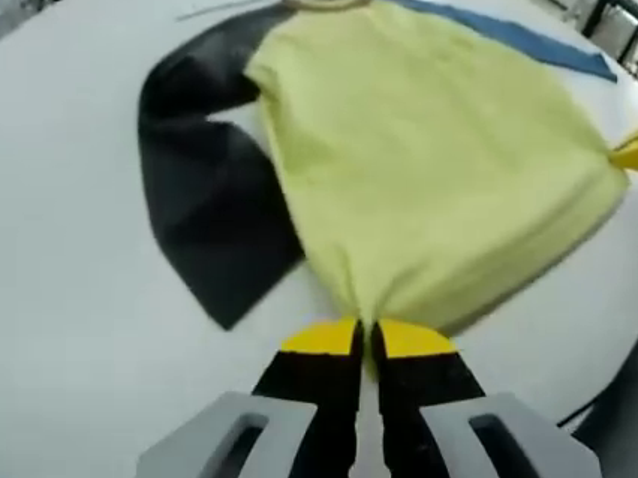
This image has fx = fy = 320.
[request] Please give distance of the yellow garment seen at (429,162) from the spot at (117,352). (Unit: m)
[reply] 0.225
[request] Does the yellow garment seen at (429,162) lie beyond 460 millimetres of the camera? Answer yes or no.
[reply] No
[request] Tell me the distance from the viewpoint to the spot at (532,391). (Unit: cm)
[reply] 13.2
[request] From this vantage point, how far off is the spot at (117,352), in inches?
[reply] 5.7
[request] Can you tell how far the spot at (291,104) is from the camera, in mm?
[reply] 216
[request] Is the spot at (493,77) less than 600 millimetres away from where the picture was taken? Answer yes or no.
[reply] Yes
